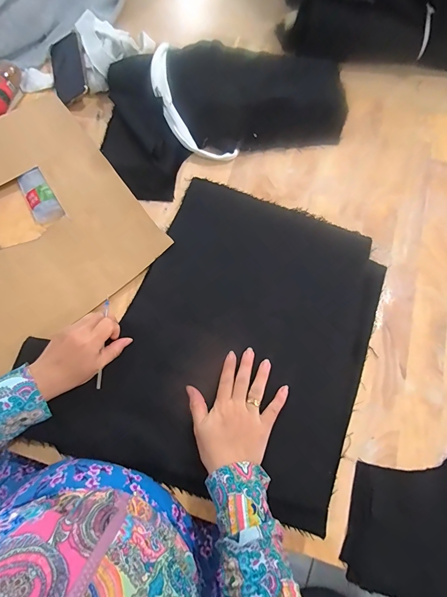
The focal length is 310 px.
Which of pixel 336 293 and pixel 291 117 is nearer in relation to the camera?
pixel 336 293

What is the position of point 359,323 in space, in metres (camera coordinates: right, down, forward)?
(0.207, 0.038, 0.475)

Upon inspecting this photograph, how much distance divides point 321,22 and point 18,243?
0.708 m

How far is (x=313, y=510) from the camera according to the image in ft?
1.293

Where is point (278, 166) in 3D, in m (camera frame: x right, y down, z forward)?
(0.100, -0.241, 0.569)

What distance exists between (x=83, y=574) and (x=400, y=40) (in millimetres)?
946

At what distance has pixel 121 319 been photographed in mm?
470

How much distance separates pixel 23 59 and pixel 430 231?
86.8 cm

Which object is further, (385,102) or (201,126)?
(385,102)

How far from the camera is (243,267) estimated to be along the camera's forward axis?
49.3cm

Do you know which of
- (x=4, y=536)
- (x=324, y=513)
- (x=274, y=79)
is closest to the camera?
(x=4, y=536)

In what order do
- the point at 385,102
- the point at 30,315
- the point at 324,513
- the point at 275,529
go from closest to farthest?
1. the point at 275,529
2. the point at 324,513
3. the point at 30,315
4. the point at 385,102

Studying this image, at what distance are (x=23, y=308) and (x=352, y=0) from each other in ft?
2.639

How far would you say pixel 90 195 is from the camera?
0.513 meters

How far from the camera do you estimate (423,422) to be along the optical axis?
0.435 metres

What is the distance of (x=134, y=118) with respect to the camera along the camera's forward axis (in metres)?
0.539

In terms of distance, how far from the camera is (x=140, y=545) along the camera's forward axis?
0.808 ft

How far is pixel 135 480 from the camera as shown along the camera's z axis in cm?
37.5

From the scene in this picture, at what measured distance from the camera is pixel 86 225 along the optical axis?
50.1 centimetres

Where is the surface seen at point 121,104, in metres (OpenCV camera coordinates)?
(-0.180, -0.342, 0.550)

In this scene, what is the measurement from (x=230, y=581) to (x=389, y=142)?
0.716 meters

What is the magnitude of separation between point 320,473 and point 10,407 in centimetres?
39.2

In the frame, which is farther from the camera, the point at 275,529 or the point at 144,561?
the point at 275,529
